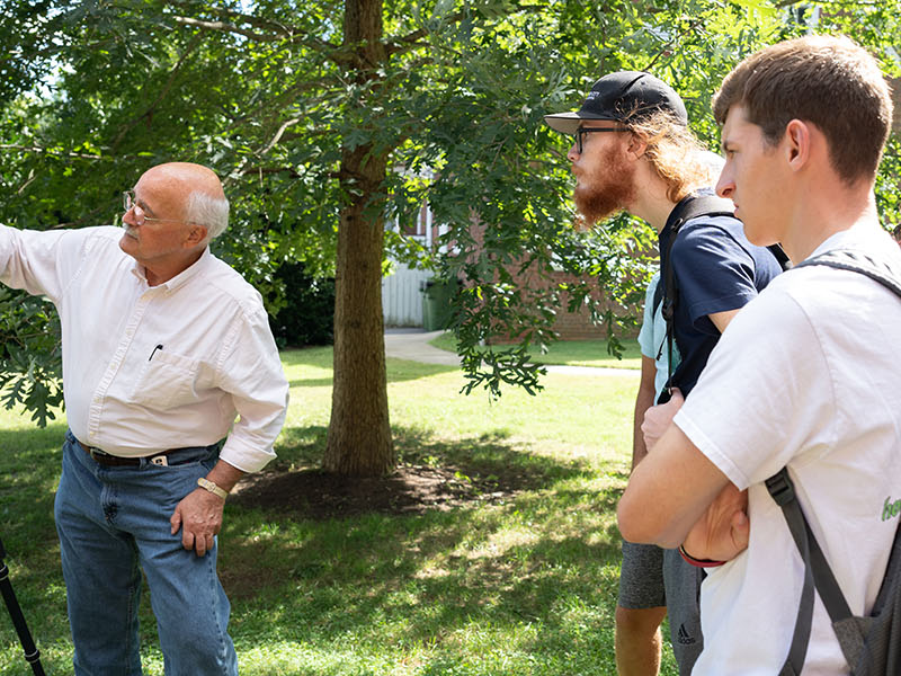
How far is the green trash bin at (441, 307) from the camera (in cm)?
534.8
